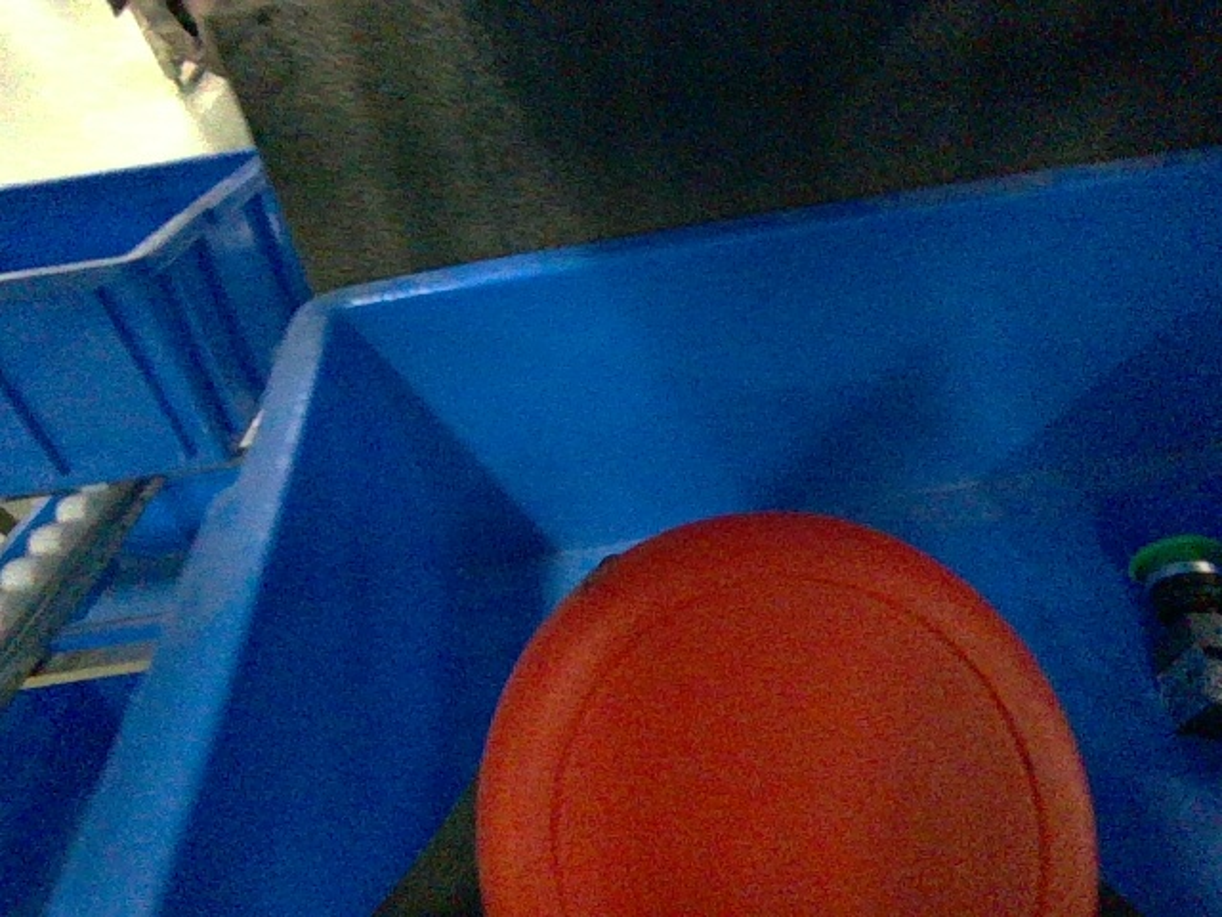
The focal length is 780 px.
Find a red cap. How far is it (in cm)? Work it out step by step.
Pixel: (728, 788)
Edge pixels: (497, 715), (1062, 715)
Apparent size = 1062 - 497 = 565 px
True size ≈ 4.7 cm
Distance from the camera = focal length · true size / apparent size = 780 · 4.7 / 565 = 6.5 cm
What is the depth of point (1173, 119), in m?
0.319
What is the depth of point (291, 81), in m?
0.281
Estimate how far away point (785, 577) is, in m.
0.066
